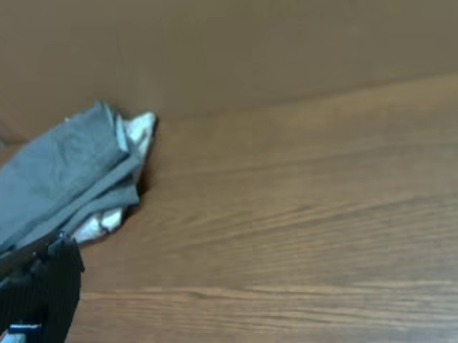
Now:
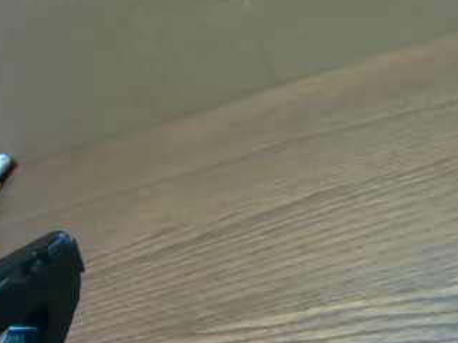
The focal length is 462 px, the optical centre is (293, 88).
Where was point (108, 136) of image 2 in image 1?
[234, 108]
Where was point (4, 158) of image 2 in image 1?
[152, 115]
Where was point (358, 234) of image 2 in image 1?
[447, 235]
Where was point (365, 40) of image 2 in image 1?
[450, 61]
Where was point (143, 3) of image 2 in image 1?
[279, 21]
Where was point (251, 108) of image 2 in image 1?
[354, 105]
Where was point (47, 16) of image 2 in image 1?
[201, 23]
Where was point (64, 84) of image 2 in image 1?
[206, 70]
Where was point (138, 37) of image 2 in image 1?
[270, 44]
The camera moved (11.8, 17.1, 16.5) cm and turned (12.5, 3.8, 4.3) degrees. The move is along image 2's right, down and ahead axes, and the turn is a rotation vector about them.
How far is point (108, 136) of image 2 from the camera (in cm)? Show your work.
Same point in image 1: (234, 108)
Lens distortion: small
Without the rotation = (234, 108) rotated by (-12.5, -3.8, -4.3) degrees = (205, 218)
Shift in x = 205 − 108 = 97 px
Pixels from centre = 205 − 293 = -88 px
Depth = (focal length × move right − pixels from centre × move ahead) / shift = (462 × 11.8 − (-88) × 16.5) / 97 = (5451.6 − (-1452)) / 97 = 6903.6 / 97 = 71.2 cm
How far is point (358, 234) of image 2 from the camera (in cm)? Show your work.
Same point in image 1: (447, 235)
Lens distortion: small
Without the rotation = (447, 235) rotated by (-12.5, -3.8, -4.3) degrees = (442, 339)
Shift in y = 339 − 234 = 105 px
Pixels from centre = 339 − 88 = 251 px
Depth = (focal length × move down − pixels from centre × move ahead) / shift = (462 × 17.1 − 251 × 16.5) / 105 = (7900.2 − 4141.5) / 105 = 3758.7 / 105 = 35.8 cm
